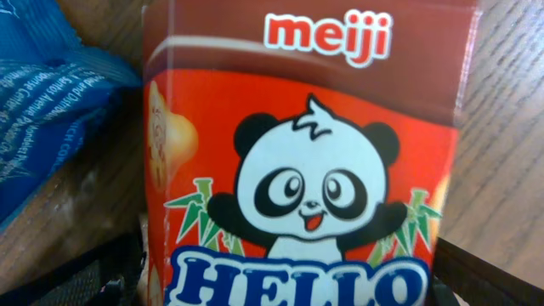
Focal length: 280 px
What movement along the gripper's own three axes takes its tips to the Hello Panda box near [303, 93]? [cm] Format: JSON Use signs: + is right and down and forward.
Answer:
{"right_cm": 0.7, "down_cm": -6.0, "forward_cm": -2.1}
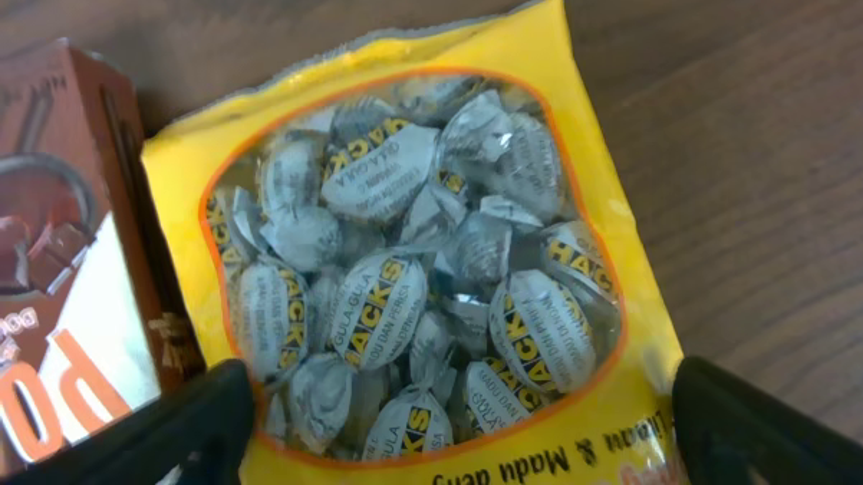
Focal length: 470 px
What movement along the gripper's own three axes takes its tips to the yellow candy bag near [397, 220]? [cm] Format: JSON Count right and down and forward as positive.
Answer:
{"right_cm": -1.2, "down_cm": -3.1, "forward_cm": 1.9}
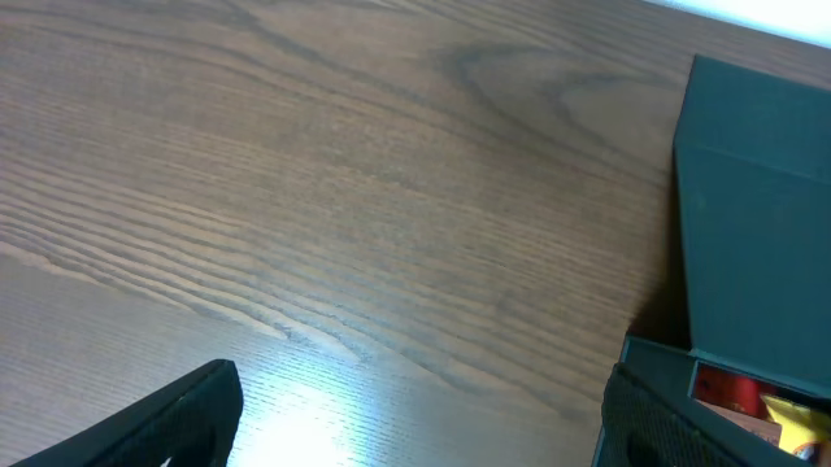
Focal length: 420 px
What movement along the gripper's own three axes takes its tips to the lid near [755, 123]? [cm] Format: JSON Positive means right and down and forward.
Answer:
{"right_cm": 27.9, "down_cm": -0.2, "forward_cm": 28.1}
